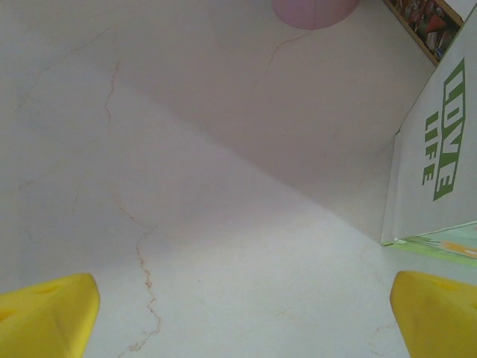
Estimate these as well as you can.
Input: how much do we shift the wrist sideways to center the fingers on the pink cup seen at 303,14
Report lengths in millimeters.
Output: right 68mm
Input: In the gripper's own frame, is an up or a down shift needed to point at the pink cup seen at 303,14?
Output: up
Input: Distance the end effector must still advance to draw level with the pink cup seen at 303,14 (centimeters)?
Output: 30.1cm
